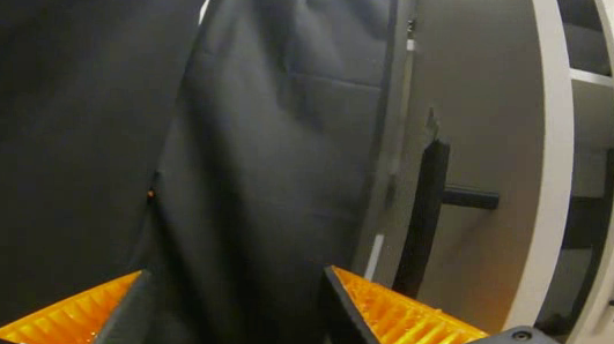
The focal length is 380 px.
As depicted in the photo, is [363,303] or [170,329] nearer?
[363,303]

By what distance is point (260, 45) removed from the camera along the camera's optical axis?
0.784 metres

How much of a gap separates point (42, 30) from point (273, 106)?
0.477m

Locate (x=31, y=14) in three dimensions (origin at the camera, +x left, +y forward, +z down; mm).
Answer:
(403, 384, -250)

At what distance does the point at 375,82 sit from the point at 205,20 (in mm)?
446

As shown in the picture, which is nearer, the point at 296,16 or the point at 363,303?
the point at 363,303

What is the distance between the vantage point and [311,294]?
653mm

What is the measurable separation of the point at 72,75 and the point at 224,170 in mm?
355

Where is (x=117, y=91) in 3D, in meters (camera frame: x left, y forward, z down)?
(0.363, 0.626, -0.167)

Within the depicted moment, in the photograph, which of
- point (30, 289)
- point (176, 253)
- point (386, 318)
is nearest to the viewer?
point (386, 318)

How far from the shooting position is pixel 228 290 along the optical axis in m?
0.663

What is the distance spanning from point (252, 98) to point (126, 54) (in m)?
0.282

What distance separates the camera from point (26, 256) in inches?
18.77

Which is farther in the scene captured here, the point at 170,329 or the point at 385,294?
the point at 170,329

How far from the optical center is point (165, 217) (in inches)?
27.45

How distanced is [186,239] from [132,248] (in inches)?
5.37

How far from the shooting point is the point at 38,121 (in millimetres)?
462

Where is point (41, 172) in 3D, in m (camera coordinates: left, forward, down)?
(0.425, 0.488, 0.019)

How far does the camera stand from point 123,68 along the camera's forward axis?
2.054 feet

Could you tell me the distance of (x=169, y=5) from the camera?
0.704 meters

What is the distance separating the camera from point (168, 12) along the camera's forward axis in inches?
27.93

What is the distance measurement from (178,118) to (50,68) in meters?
0.319

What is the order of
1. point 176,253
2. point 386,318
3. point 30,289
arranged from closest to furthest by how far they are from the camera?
point 386,318 < point 30,289 < point 176,253
